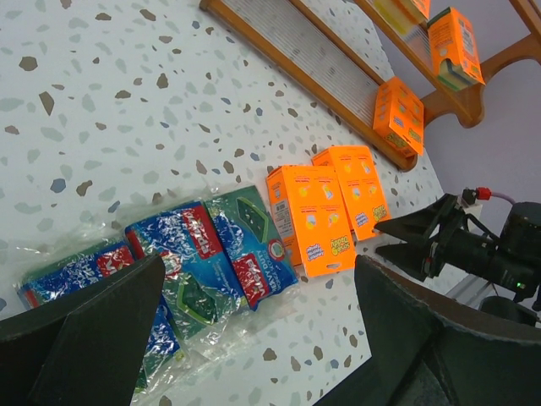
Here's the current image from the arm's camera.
how much to nudge the hand left or right for the orange pack at 307,203 Right 2.0 in.
Along the direction of approach, how far does the orange pack at 307,203 lie ahead of the tips? 8.7 in.
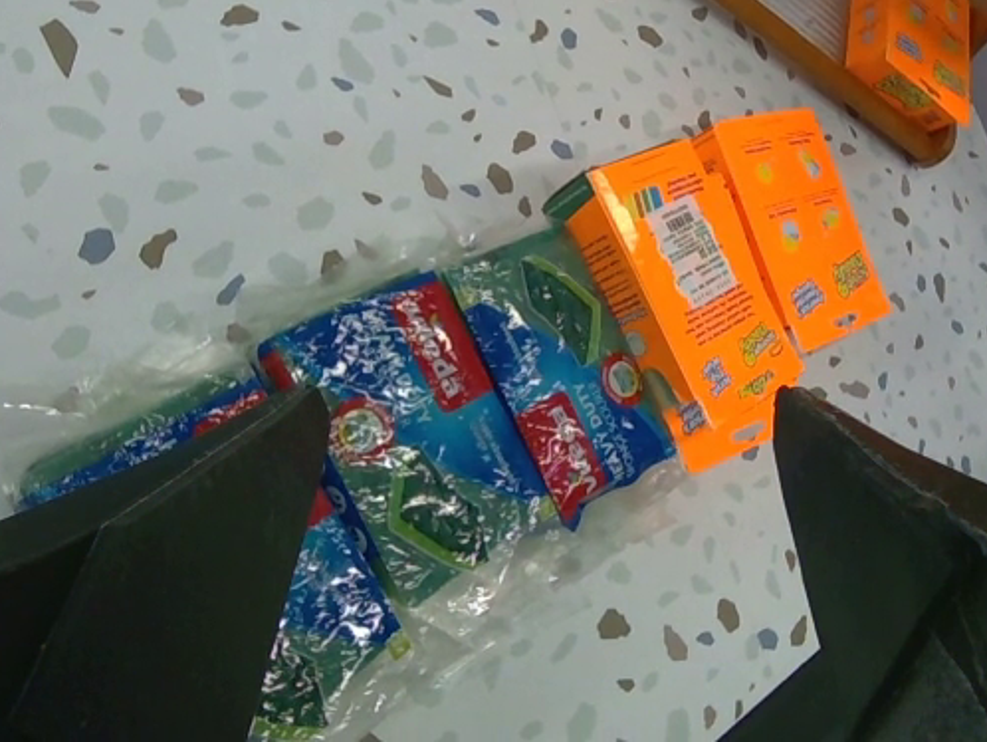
how much to nudge the hand left or right for the orange pack at 653,225 Right 1.5 in.
Along the direction of approach, how far does the orange pack at 653,225 lie ahead of the tips? 6.9 in.
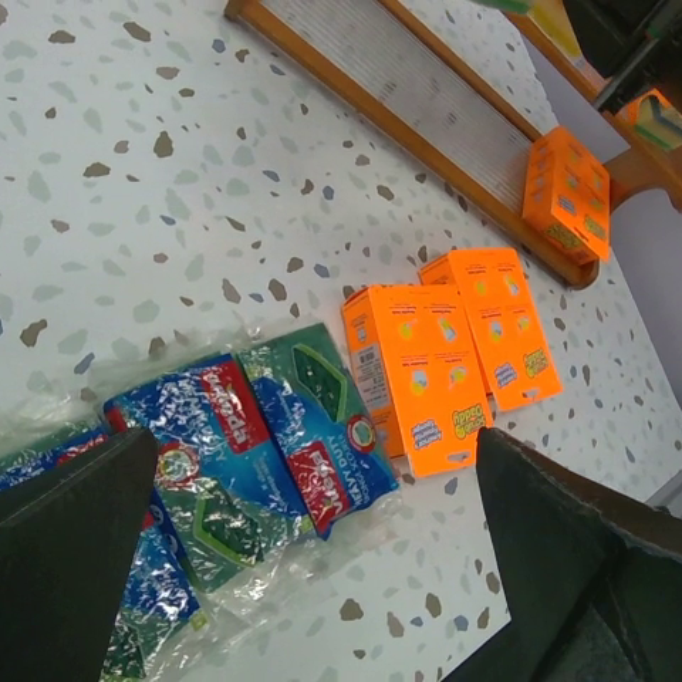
how much to nudge the hand left or right for the orange pack at 415,372 Right 2.6 in.
Along the direction of approach, how far does the orange pack at 415,372 lie ahead of the tips? 7.6 in.
